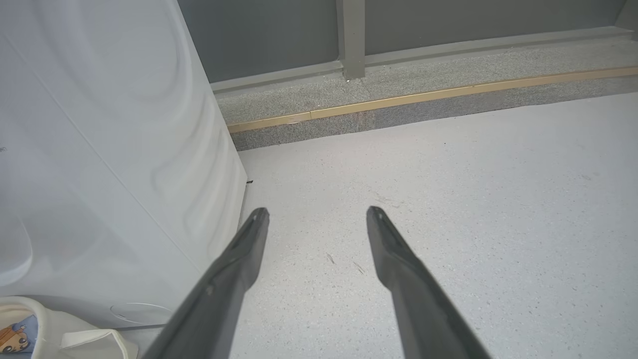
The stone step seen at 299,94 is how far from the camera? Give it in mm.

Depth: 974 millimeters.

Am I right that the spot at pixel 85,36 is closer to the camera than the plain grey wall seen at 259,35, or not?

Yes

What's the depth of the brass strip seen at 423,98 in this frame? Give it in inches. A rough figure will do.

35 inches.

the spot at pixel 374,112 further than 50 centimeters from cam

Yes

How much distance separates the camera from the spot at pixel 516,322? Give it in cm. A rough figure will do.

It's 42 centimeters away.

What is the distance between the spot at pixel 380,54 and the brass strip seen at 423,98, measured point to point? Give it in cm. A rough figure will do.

I get 32 centimeters.

